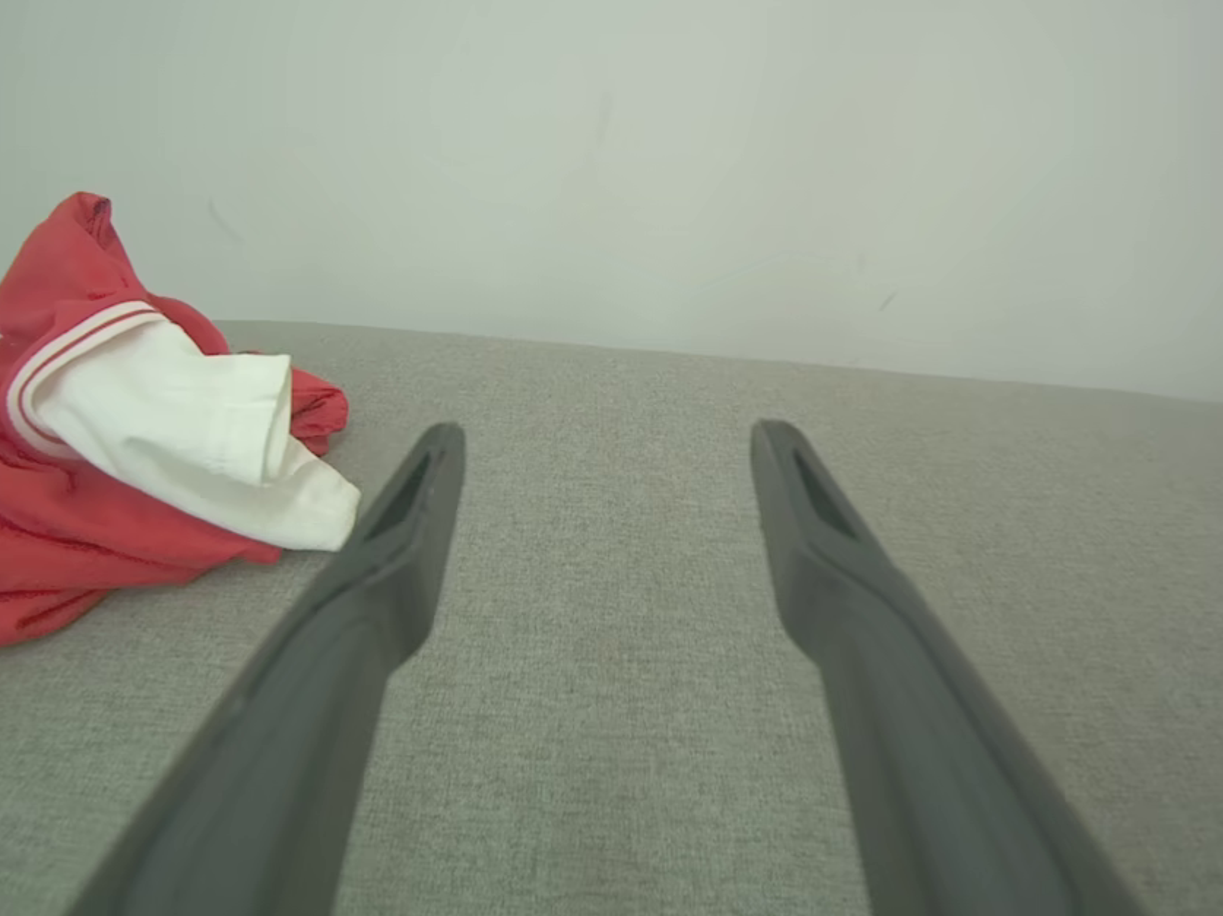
A gripper closing on the white sleeve located at (171, 417) needs an opening of about 0.06 m.
